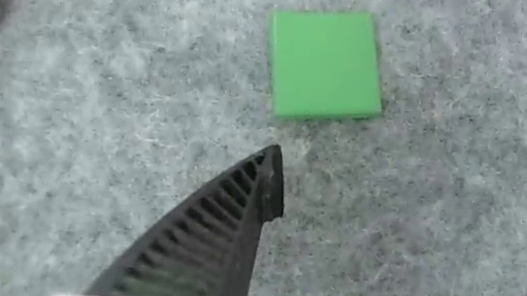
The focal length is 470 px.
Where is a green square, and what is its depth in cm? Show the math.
Position in the image: (325, 64)
Edge pixels: (271, 64), (377, 64)
Size in pixels = 377 - 271 = 106 px
Physical size ≈ 3.7 cm
Depth = focal length · physical size / size in pixels = 470 · 3.7 / 106 = 16.4 cm
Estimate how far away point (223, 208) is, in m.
0.10
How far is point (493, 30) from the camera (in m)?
0.18
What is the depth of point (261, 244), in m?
0.15
